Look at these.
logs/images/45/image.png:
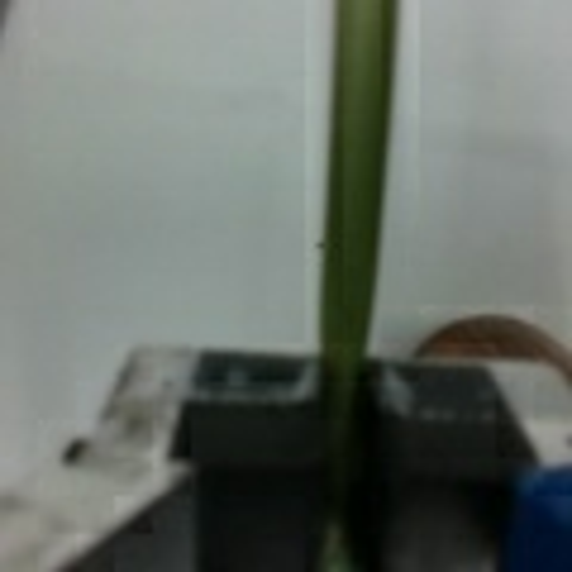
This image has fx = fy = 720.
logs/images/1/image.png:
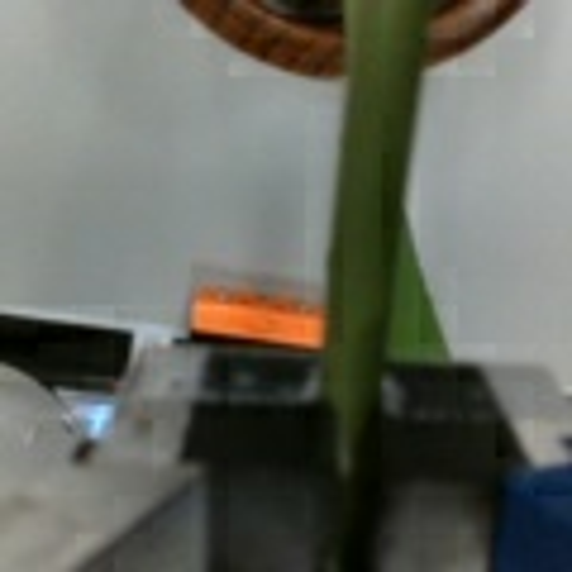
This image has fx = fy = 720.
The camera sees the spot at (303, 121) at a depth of 0.287 m.
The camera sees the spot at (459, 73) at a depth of 0.287 m.
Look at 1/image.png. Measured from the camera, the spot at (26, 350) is 0.469 m away.
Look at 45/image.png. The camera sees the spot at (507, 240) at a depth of 0.336 m.
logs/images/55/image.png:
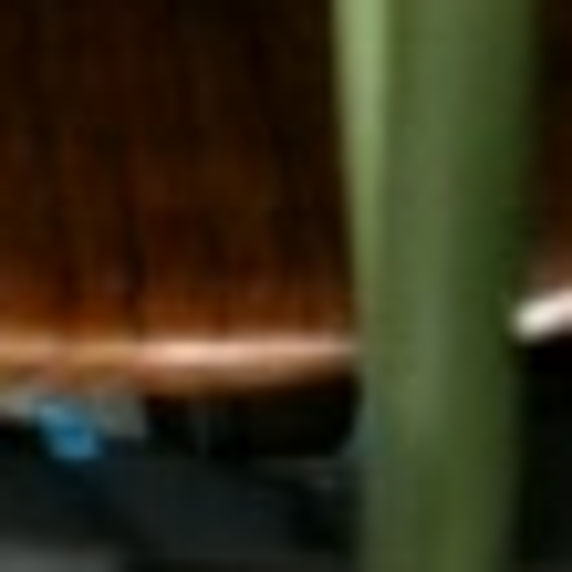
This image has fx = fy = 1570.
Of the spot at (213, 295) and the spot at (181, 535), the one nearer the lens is the spot at (213, 295).
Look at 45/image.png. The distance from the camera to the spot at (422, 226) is 0.332 m.
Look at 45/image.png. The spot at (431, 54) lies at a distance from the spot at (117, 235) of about 0.159 m.
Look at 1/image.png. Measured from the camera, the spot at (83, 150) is 0.288 m away.
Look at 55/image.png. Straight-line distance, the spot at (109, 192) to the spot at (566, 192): 0.031 m.
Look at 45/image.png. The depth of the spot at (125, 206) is 0.323 m.
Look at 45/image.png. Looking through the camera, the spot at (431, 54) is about 0.312 m away.
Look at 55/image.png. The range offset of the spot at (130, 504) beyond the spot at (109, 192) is 1.056 m.
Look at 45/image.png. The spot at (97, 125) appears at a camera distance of 0.313 m.
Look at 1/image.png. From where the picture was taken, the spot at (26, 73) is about 0.276 m away.
